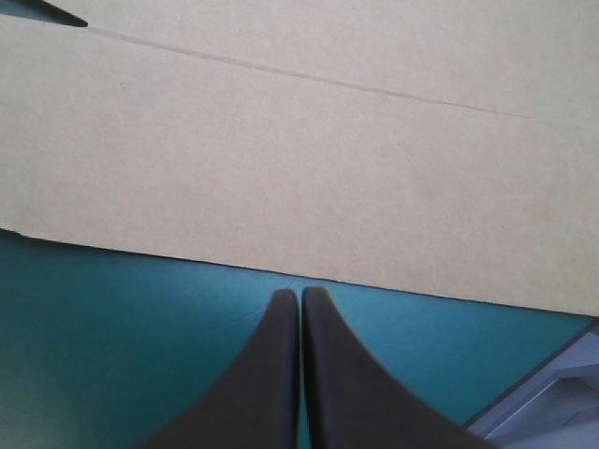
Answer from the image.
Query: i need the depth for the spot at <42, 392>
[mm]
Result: 182 mm
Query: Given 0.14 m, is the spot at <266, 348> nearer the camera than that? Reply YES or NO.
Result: YES
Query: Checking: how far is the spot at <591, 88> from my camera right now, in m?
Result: 0.256 m
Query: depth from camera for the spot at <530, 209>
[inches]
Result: 9.2 in
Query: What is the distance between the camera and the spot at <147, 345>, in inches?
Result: 7.6 in
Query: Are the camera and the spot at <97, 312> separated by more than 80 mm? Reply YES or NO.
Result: YES
